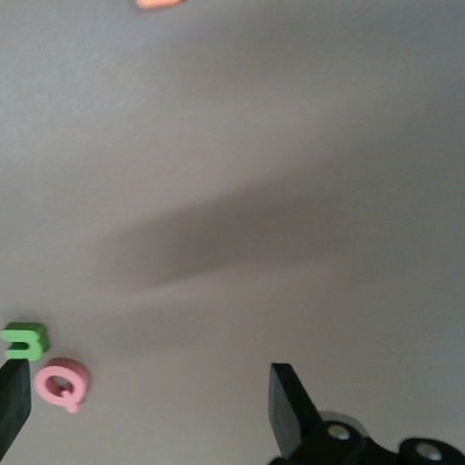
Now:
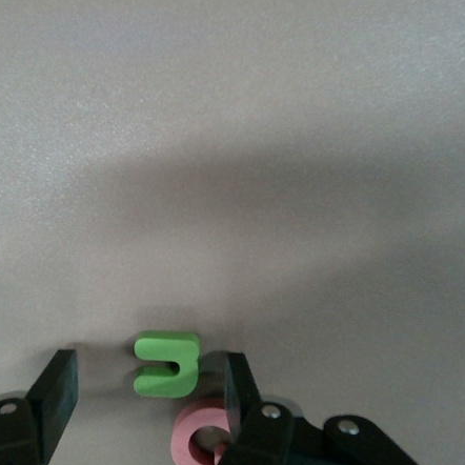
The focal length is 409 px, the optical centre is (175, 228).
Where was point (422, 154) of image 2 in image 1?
[155, 215]
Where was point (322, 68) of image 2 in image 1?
[78, 164]
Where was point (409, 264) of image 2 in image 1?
[160, 282]
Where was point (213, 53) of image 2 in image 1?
[5, 158]
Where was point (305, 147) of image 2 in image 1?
[78, 214]
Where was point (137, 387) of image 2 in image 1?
[6, 356]
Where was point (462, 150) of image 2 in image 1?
[181, 212]
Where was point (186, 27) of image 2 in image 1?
out of view
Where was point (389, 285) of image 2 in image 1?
[149, 294]
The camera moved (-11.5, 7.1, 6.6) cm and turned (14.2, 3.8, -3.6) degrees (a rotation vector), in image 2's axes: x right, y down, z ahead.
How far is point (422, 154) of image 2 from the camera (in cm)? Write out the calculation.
Same point in image 1: (155, 215)
Lens distortion: small
Without the rotation = (155, 215) rotated by (-14.2, -3.8, 3.6) degrees = (124, 316)
Shift in x = 124 − 422 = -298 px
Pixels from centre = 124 − 175 = -51 px
Depth = (focal length × move right − pixels from centre × move ahead) / shift = (409 × (-11.5) − (-51) × 6.6) / (-298) = (-4703.5 − (-336.6)) / (-298) = -4366.9 / (-298) = 14.7 cm
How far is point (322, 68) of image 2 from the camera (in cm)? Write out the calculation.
Same point in image 1: (78, 164)
Lens distortion: small
Without the rotation = (78, 164) rotated by (-14.2, -3.8, 3.6) degrees = (51, 259)
Shift in x = 51 − 322 = -271 px
Pixels from centre = 51 − 175 = -124 px
Depth = (focal length × move right − pixels from centre × move ahead) / shift = (409 × (-11.5) − (-124) × 6.6) / (-271) = (-4703.5 − (-818.4)) / (-271) = -3885.1 / (-271) = 14.3 cm
